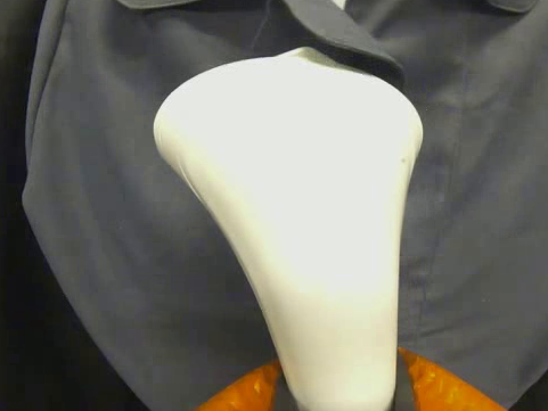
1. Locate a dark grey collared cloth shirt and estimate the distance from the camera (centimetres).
(517, 159), 20 cm
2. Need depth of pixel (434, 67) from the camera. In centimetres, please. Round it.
It's about 18 cm away.
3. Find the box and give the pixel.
I don't see any box in this image.
